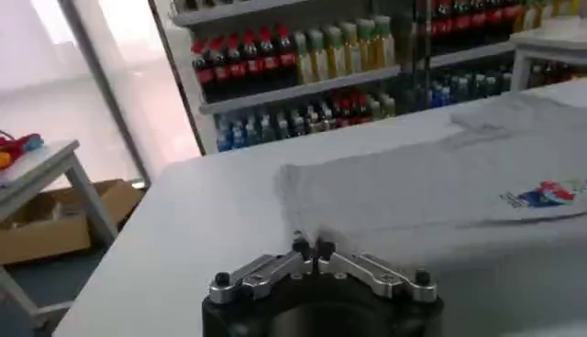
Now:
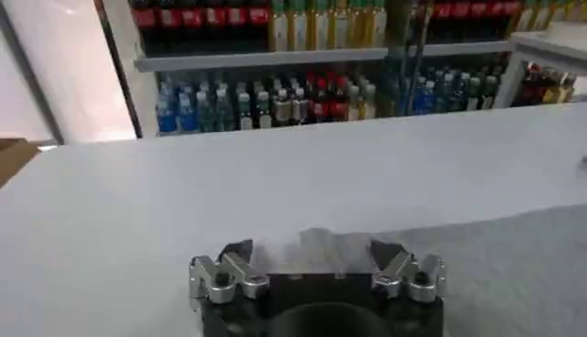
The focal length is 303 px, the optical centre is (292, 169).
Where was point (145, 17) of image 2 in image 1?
[204, 75]
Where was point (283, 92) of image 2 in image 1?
[315, 114]
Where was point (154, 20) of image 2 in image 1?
[211, 76]
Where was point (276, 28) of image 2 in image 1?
[303, 66]
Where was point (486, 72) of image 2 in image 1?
[502, 70]
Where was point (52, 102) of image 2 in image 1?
[139, 148]
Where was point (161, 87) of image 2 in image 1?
[219, 124]
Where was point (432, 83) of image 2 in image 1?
[447, 89]
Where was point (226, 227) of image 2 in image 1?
[266, 187]
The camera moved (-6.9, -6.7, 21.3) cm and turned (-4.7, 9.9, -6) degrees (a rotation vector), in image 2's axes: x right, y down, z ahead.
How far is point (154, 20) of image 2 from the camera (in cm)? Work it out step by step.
In image 1: (211, 76)
Lens distortion: small
With the camera's turn undone = (211, 76) rotated by (4.7, -9.9, 6) degrees = (161, 29)
Disparity in y = 29 - 20 = 9 px, too small to triangulate
Depth ≈ 93.8 cm
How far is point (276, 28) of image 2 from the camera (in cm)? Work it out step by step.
In image 1: (303, 66)
Lens distortion: small
With the camera's turn undone = (303, 66) rotated by (4.7, -9.9, 6) degrees = (262, 36)
Disparity in x = 262 - 276 = -14 px
Pixels from centre = 262 - 292 = -30 px
Depth = (focal length · move right - pixels from centre · move ahead) / disparity = (303 · (-6.9) - (-30) · 21.3) / (-14) = (-2090.7 - (-639)) / (-14) = -1451.7 / (-14) = 103.7 cm
